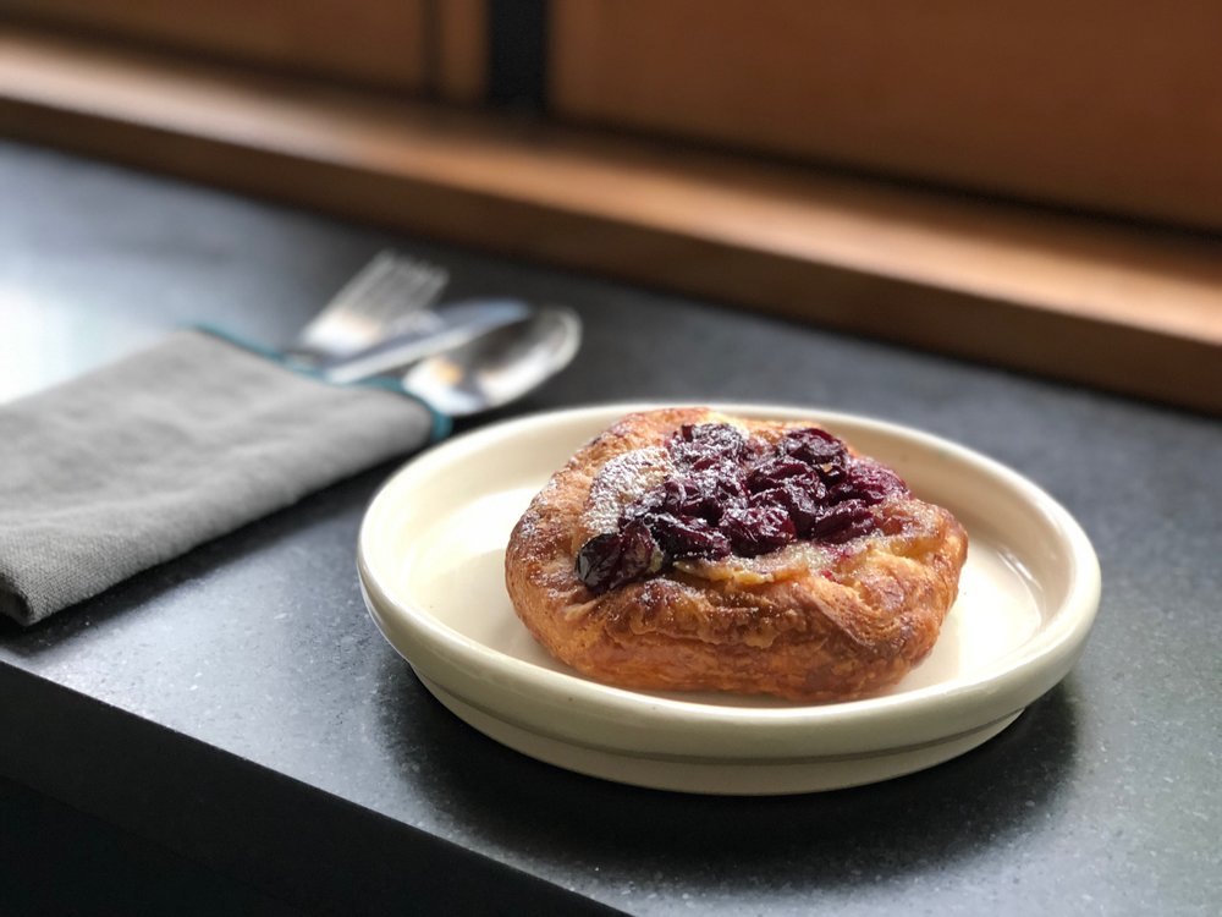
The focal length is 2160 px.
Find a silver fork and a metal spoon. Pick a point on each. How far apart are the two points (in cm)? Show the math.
Silver fork: pixel (368, 308), depth ~ 74.5 cm
Metal spoon: pixel (496, 363), depth ~ 69.3 cm
Difference in the image plane ~ 5.1 cm
Depth difference = 74.5 - 69.3 = 5.2 cm
Distance = sqrt(difference in the image plane**2 + depth difference**2) = sqrt(5.1**2 + 5.2**2) = 7.3 cm
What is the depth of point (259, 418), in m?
0.63
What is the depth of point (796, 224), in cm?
81.8
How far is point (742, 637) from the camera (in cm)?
47.0
